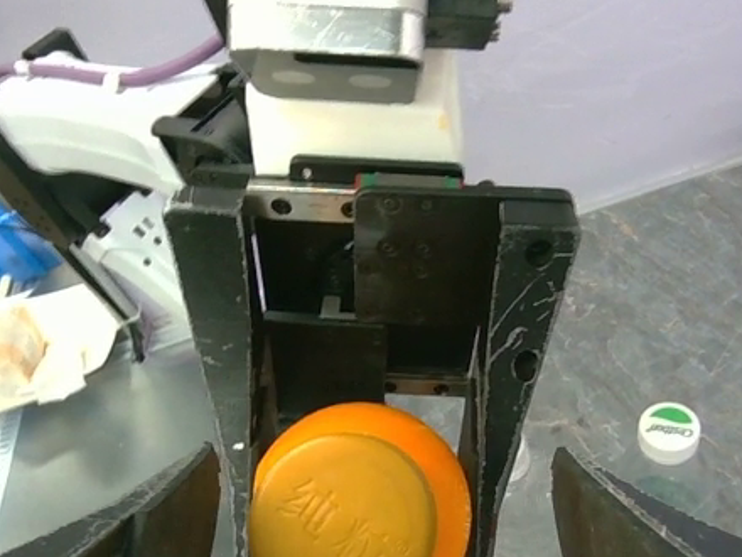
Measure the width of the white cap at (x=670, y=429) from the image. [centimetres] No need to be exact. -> About 3 cm
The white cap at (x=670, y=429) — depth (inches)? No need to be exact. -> About 14 in
